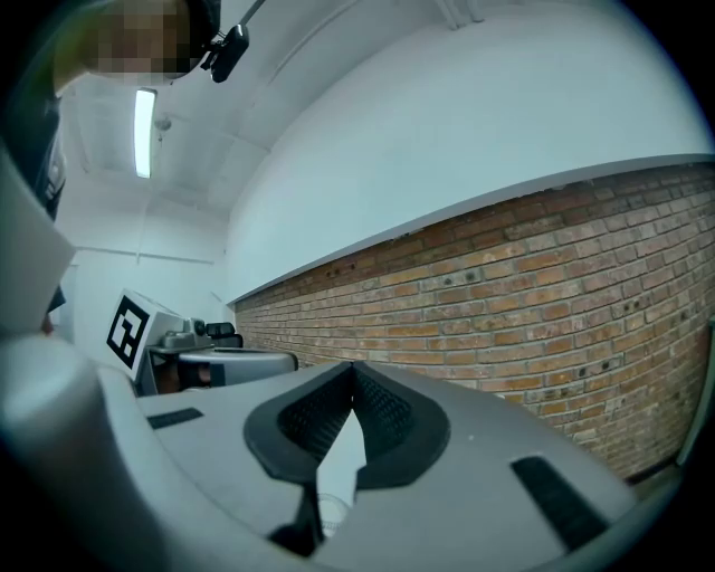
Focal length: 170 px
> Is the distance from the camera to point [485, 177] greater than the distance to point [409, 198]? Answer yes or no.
No.
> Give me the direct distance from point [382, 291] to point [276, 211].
Roughly 108.9 centimeters.
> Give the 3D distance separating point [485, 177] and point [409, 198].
Roughly 26.9 centimeters.
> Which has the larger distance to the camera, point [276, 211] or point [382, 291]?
Point [276, 211].
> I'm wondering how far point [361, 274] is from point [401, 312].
Roughly 28.4 centimeters.
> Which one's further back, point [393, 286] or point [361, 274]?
Point [361, 274].
